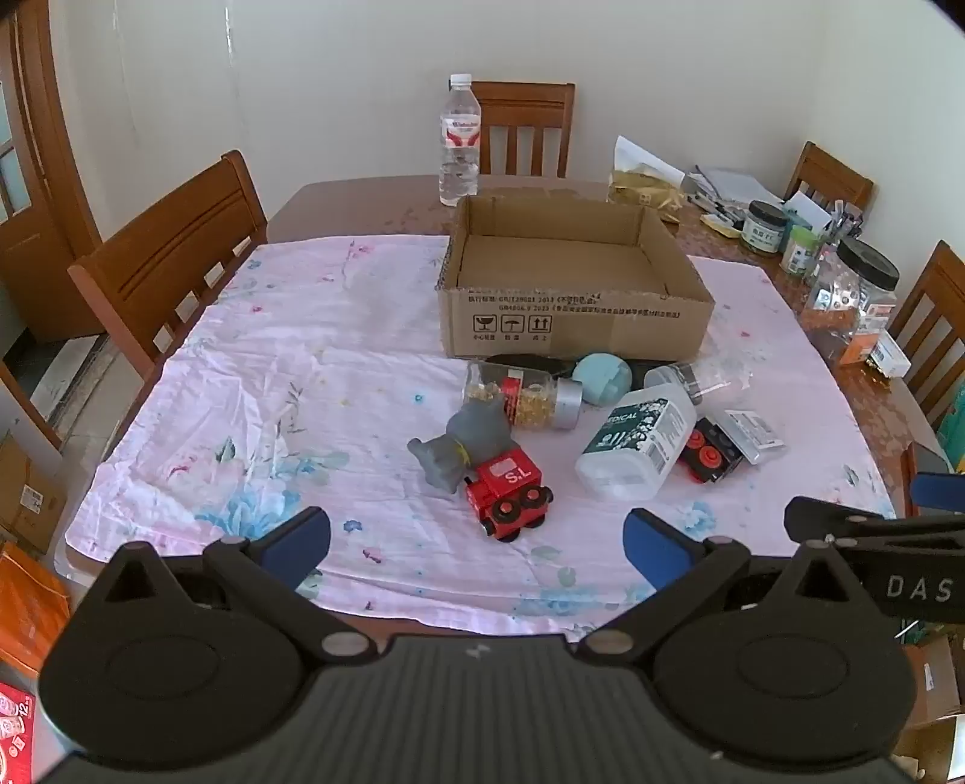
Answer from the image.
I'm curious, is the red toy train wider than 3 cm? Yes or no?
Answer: yes
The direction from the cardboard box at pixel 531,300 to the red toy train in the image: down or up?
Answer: down
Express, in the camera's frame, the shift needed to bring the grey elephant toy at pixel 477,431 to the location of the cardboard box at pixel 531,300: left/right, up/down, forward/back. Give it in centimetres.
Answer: right by 4.5 cm, then up by 10.5 cm, then forward by 6.0 cm
